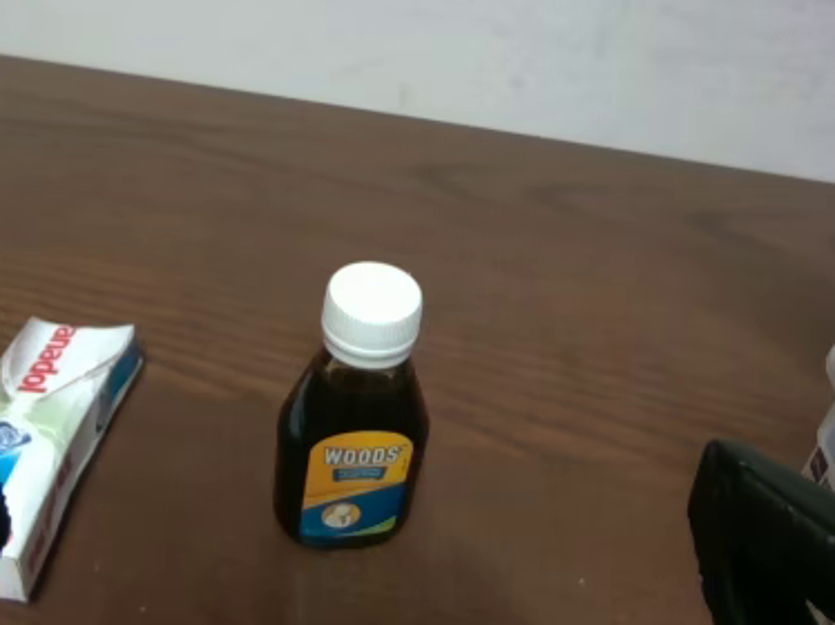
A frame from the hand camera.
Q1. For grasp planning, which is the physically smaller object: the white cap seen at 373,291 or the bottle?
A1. The white cap

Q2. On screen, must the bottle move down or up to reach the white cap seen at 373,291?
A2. Up

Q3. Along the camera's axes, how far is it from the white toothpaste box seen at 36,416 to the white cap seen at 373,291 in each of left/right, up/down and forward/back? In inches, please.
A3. Right by 4.8 inches, up by 2.0 inches, back by 1.9 inches

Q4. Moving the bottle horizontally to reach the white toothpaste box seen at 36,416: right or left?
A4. Left

